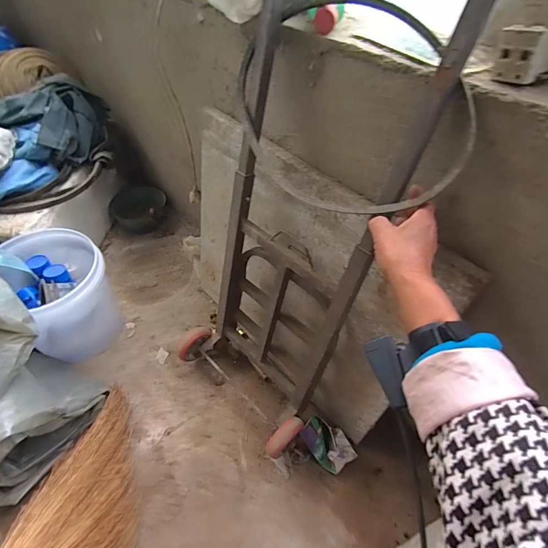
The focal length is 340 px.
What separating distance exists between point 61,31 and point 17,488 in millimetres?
1269

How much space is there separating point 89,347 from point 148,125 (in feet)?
2.095

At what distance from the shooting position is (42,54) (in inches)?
45.11

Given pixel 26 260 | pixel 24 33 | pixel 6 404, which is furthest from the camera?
pixel 24 33

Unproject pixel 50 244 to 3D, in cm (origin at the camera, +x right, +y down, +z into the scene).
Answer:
(-52.6, -6.8, 81.6)

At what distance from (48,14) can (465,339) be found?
1465mm

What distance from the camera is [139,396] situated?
78.7 cm

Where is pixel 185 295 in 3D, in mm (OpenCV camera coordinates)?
(-258, 66, 997)

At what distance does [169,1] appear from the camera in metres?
0.628

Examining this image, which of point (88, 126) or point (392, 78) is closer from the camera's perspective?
point (392, 78)

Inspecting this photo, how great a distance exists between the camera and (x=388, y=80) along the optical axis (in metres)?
0.410

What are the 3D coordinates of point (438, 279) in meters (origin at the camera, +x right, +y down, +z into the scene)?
(0.217, 0.008, 0.446)

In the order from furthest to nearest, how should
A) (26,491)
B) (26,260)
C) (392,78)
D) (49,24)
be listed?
(49,24), (26,260), (26,491), (392,78)

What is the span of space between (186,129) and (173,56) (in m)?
0.151

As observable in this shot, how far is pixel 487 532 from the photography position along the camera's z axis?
20.7cm

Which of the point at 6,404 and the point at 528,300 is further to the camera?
the point at 6,404

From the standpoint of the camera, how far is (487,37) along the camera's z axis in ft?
1.405

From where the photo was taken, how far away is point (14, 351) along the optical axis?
580mm

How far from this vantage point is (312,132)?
535 millimetres

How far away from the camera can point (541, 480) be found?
0.193m

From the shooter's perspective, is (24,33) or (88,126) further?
(24,33)

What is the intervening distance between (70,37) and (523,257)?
52.59 inches

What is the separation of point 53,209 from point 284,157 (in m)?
0.675
